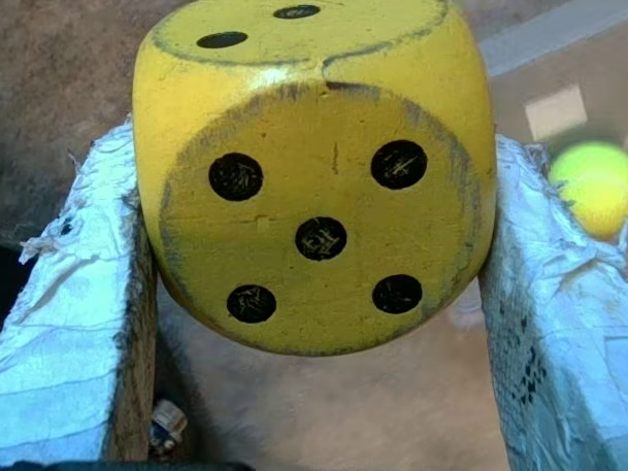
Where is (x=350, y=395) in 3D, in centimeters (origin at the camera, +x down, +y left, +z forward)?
(14.7, -3.1, 63.1)

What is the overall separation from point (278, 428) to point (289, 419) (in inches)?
0.58

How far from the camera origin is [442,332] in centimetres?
60.0

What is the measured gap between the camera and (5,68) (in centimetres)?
45.2

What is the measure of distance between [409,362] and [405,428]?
8.2 cm

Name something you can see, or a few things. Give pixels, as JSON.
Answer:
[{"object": "yellow die", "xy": [319, 163]}]

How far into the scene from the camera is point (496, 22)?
1.517 ft

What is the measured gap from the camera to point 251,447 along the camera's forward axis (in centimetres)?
65.7

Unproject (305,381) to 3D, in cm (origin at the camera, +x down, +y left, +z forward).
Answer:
(13.3, 1.0, 61.8)

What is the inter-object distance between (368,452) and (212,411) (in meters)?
0.160

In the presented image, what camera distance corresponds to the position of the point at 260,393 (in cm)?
62.2

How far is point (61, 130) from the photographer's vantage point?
1.572ft

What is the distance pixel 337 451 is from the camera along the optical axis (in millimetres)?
667

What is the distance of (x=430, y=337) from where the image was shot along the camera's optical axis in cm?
60.2
